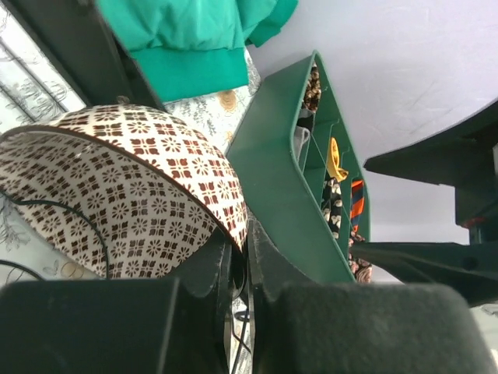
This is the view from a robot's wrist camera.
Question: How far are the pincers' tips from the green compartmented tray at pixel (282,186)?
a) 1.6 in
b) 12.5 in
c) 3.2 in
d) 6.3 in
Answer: d

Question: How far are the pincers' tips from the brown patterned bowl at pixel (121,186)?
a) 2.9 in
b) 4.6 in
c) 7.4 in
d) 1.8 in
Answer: a

